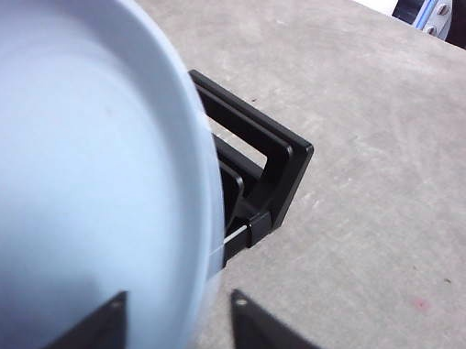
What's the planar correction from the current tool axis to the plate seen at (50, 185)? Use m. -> Left by 0.053 m, then up by 0.025 m.
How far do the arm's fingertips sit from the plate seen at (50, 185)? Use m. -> 0.078 m.
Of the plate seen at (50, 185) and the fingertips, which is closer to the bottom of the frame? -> The fingertips.
